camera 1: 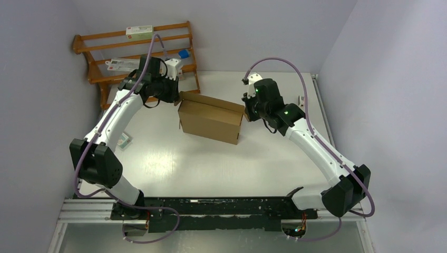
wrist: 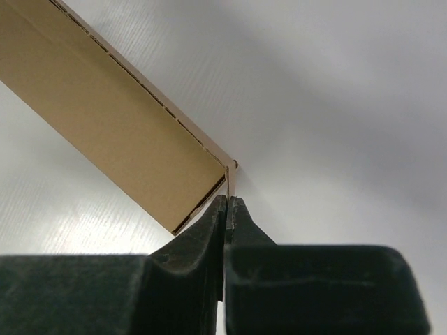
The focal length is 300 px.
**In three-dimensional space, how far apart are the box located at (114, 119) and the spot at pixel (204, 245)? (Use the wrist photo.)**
Roughly 13.8 centimeters in a straight line.

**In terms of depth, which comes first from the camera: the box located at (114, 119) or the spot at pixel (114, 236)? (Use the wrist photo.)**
The box located at (114, 119) is the nearer one.

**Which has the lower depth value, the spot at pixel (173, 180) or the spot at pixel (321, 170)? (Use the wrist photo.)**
The spot at pixel (173, 180) sits closer.

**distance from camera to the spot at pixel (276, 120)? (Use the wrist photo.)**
37.0 centimeters or so.

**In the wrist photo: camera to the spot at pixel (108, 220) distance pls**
It's 37.8 centimeters away.

